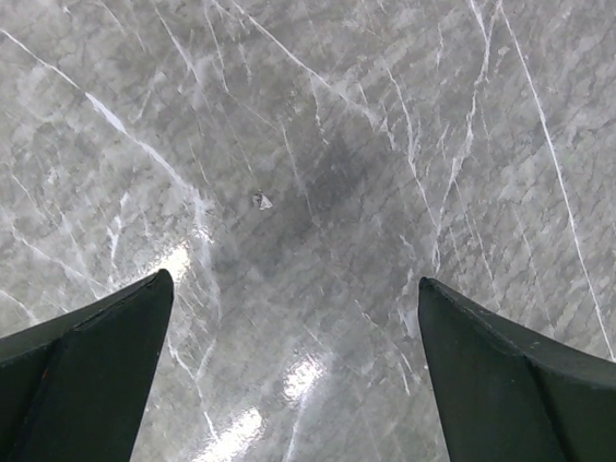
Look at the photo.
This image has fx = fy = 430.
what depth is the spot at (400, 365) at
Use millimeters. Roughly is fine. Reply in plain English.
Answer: Roughly 293 millimeters from the viewpoint.
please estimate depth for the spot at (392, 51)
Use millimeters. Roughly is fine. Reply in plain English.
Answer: It's 291 millimeters away.
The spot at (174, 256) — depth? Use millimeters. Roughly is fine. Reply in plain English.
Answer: Around 272 millimeters.
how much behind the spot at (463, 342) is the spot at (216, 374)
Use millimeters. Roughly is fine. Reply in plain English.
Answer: 171 millimeters more distance.
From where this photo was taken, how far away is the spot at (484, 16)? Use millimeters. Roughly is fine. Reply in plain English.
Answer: 301 millimeters or so.
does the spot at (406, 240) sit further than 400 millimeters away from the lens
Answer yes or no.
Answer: No.
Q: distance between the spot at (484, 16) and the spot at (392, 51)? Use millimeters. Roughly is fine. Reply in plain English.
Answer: About 74 millimeters.
